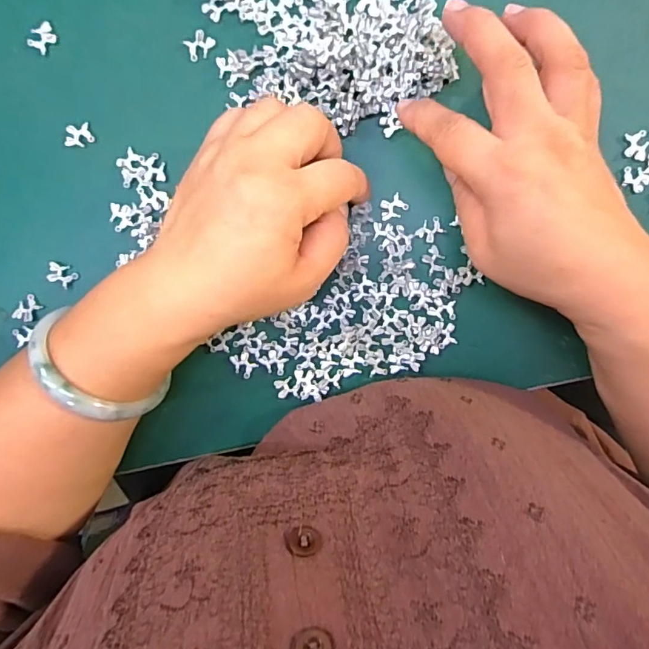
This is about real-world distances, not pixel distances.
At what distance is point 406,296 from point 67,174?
0.205 metres

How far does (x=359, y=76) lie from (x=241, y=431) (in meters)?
0.211

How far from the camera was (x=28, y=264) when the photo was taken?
0.953ft

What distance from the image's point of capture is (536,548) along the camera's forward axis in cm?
17.5

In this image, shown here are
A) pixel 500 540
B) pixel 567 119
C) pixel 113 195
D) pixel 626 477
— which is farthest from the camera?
pixel 113 195

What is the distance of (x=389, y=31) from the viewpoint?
0.244m

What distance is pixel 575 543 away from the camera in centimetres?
17.5

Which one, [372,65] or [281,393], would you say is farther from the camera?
[281,393]

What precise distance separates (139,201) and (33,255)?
73mm

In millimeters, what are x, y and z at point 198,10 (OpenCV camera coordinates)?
(-68, -172, 259)

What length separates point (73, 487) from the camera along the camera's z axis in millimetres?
251

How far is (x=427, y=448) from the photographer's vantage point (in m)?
0.222

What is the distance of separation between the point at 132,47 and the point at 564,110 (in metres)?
0.231

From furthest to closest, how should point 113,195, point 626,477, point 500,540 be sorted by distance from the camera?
point 113,195, point 626,477, point 500,540

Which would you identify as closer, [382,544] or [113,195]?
[382,544]

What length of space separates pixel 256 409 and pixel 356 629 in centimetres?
14.0

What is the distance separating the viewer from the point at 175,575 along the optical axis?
19.1 cm

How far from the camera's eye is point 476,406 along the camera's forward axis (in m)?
0.239

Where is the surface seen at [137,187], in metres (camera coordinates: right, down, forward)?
(-0.105, -0.078, 0.276)

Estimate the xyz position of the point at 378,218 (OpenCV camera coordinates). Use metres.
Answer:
(0.032, -0.061, 0.268)

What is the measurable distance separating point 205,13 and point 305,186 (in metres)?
0.134

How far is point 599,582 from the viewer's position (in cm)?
16.4

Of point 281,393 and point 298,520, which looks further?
point 281,393
